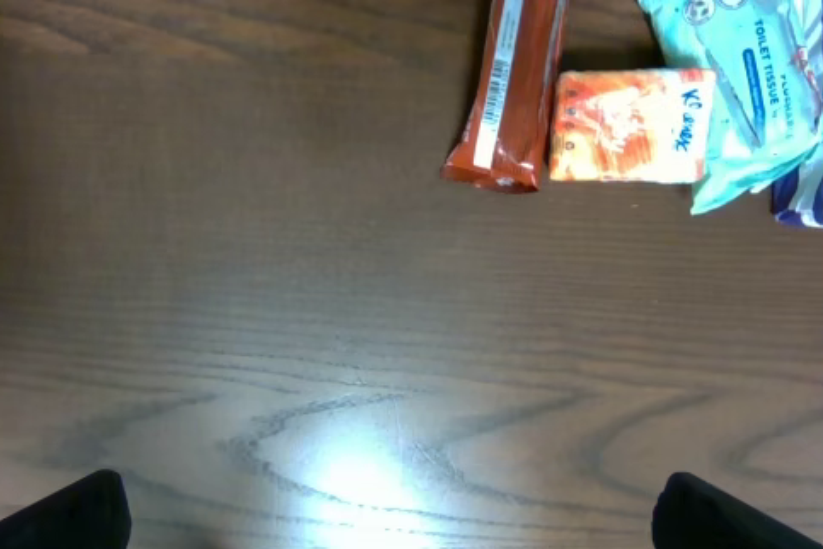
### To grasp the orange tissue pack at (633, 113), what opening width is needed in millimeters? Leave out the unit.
52

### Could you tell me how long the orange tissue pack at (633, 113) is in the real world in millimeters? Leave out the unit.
76

